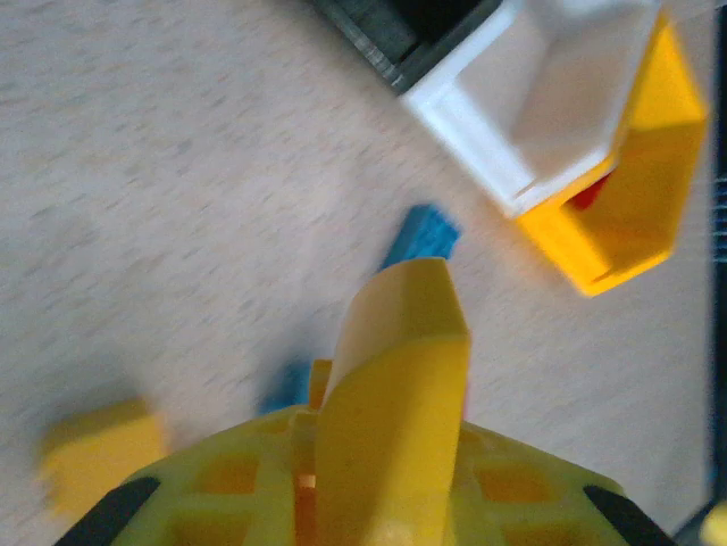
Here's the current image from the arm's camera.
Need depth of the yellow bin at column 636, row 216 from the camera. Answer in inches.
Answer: 14.5 inches or so.
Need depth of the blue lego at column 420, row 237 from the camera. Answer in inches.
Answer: 10.7 inches or so.
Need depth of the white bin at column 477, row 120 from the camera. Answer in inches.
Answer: 10.4 inches or so.
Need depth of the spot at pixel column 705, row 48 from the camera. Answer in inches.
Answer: 22.0 inches or so.
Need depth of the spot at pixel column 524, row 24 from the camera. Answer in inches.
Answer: 13.5 inches or so.
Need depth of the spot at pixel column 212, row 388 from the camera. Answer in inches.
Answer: 8.8 inches or so.
